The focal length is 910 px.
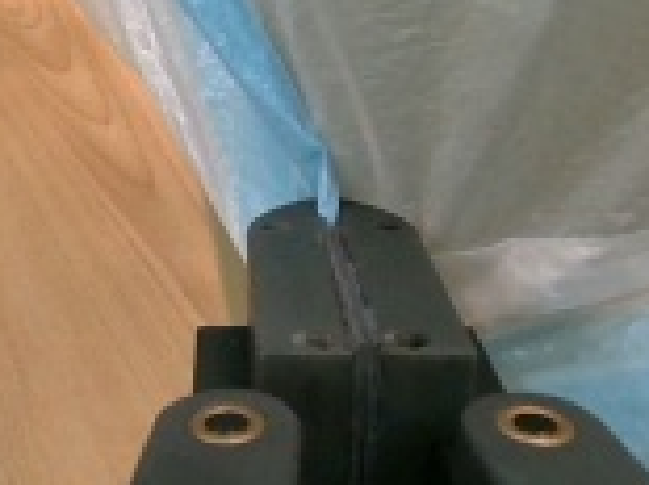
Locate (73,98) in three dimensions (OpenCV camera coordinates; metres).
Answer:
(-0.092, -0.053, 0.326)

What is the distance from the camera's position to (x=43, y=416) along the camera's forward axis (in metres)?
0.228

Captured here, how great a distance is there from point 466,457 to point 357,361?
14 millimetres

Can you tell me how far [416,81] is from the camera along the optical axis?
0.328 ft

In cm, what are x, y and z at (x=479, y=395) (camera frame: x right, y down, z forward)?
(1.3, 1.3, 8.2)

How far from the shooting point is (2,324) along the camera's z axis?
0.250 m

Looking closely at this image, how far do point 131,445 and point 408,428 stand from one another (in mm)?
158

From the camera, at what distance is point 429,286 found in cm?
9.0

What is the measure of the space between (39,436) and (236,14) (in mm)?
155

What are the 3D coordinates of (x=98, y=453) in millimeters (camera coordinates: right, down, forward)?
(-56, 52, 221)

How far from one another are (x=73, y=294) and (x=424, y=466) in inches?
7.71

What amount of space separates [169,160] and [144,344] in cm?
7.8

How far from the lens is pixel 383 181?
110 mm

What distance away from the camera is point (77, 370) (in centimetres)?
23.9

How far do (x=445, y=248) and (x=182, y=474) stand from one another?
0.196 feet

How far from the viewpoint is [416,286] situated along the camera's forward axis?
9.0cm

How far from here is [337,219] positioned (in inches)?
4.24

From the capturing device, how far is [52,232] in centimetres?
27.6
